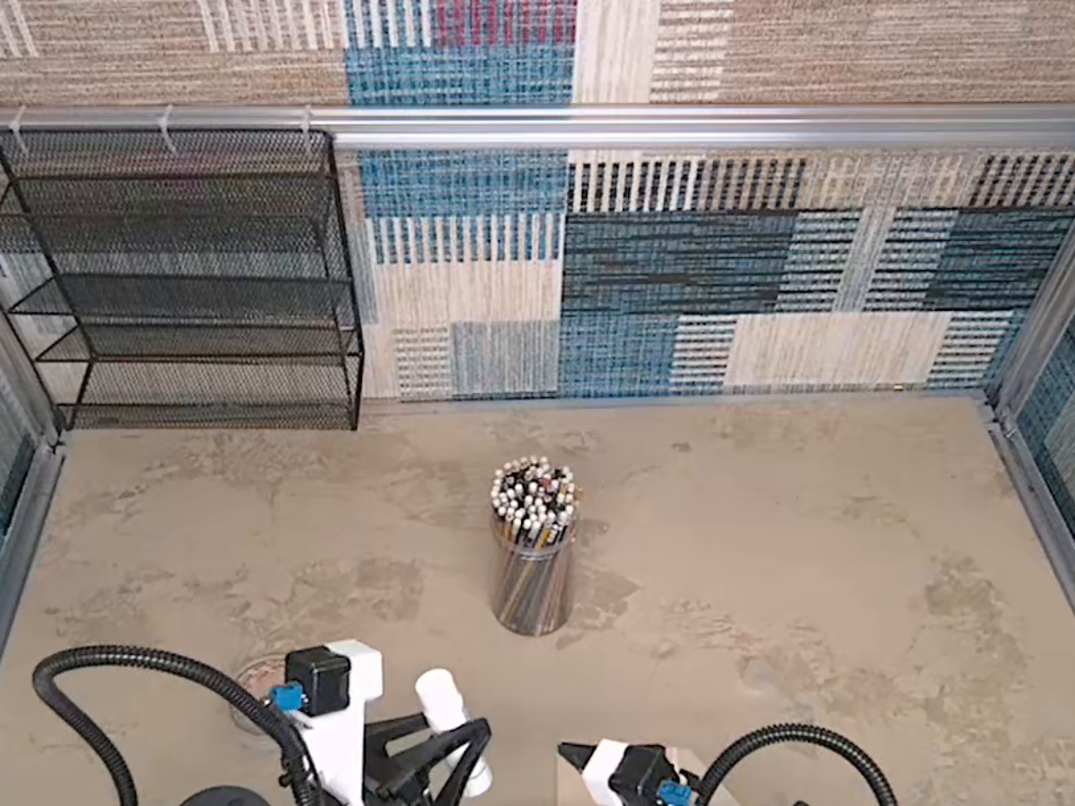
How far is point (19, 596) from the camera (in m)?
1.066
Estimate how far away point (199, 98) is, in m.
0.949
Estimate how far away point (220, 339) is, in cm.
118.9
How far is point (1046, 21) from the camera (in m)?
0.906
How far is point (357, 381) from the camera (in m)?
1.141
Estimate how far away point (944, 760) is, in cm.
93.5
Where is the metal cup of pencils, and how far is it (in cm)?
(532, 499), 89.0 cm
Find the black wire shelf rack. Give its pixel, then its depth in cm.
(142, 279), 111.1 cm
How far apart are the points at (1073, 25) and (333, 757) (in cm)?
91.6
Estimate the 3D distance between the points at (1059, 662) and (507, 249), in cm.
71.0
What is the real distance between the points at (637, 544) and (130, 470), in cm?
59.9
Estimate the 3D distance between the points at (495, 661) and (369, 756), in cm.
44.0
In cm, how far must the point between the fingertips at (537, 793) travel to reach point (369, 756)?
15.8
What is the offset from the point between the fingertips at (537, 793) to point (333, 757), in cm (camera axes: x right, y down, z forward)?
-12.1, -6.2, -14.4
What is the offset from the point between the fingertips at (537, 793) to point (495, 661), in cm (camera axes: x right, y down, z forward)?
-2.9, -4.1, 32.8
